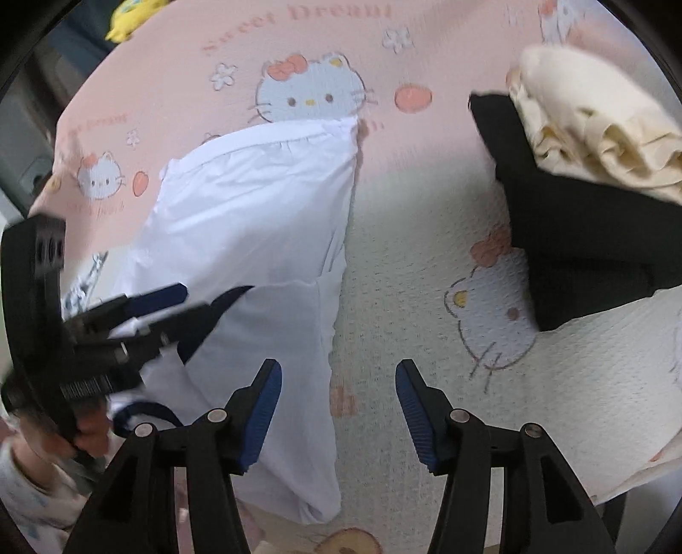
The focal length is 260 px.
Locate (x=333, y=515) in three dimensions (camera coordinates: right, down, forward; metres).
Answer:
(-0.005, 0.149, 0.130)

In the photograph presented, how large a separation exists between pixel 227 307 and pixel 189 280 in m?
0.11

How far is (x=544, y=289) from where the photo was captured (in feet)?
0.47

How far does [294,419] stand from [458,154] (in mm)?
325

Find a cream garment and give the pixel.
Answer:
(597,127)

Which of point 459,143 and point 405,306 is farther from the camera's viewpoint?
point 459,143

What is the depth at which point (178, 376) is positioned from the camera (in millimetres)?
192

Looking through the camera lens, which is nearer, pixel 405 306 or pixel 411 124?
pixel 405 306

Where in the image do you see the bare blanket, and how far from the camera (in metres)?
[426, 255], 0.208 metres

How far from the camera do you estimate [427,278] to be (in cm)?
19.8

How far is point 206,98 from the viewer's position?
325mm

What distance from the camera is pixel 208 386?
0.547ft

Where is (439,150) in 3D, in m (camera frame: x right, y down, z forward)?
(0.123, -0.177, 0.274)

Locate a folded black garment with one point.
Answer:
[575,238]

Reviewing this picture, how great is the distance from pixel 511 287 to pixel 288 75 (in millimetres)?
432

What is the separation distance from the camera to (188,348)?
6.66 inches

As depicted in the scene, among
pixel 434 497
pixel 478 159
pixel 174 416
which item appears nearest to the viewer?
pixel 434 497

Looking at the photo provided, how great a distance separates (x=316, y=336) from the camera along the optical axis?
185 millimetres

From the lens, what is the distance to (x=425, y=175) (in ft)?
0.84

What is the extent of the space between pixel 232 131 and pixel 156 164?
222 mm
